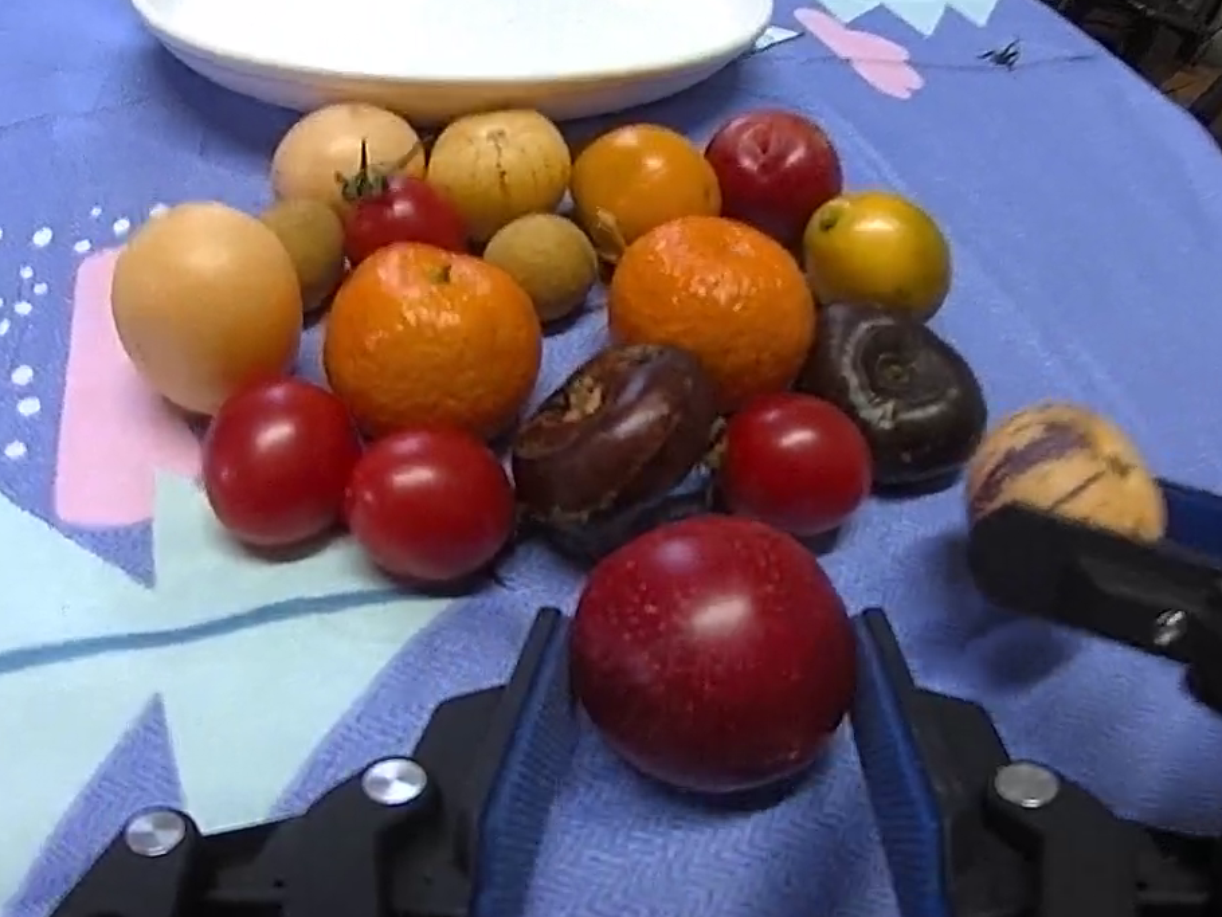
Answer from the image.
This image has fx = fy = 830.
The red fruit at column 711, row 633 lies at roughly 105 millimeters from the camera.
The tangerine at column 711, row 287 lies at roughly 171 millimeters from the camera.
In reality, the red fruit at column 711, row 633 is 39 millimeters wide.
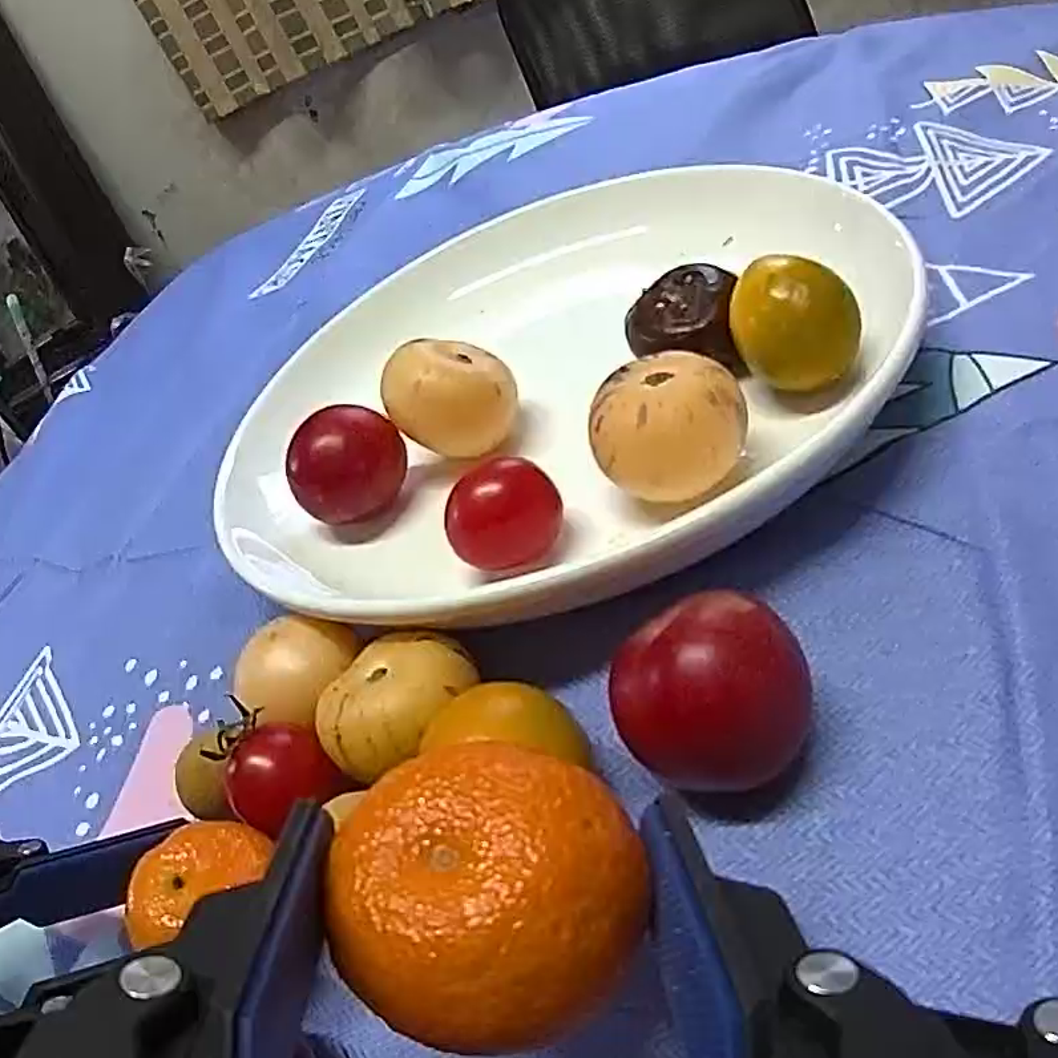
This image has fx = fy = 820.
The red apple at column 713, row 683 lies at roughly 144 millimeters from the camera.
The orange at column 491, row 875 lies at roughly 96 millimeters from the camera.
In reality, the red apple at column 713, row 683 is 39 millimeters wide.
